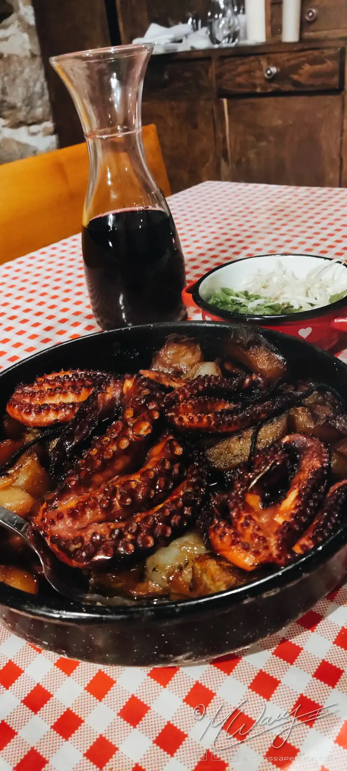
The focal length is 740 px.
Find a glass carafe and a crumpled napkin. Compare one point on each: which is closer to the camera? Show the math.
Glass carafe: pixel (122, 192), depth ≈ 62.7 cm
Crumpled napkin: pixel (173, 38), depth ≈ 190.9 cm
Compare the depths: 62.7 < 190.9
Answer: glass carafe
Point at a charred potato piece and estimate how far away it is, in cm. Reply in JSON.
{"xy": [243, 444], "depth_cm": 42.7}
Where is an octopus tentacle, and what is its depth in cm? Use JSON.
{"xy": [141, 528], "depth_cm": 37.6}
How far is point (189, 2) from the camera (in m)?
1.988
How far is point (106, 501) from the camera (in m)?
0.393
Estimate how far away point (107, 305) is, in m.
0.651
